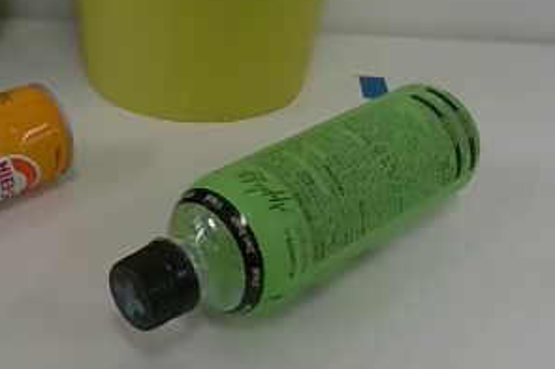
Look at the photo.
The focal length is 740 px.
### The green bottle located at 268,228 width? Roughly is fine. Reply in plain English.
roughly 6 centimetres

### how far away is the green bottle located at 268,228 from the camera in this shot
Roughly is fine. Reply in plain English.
The depth is 29 centimetres.

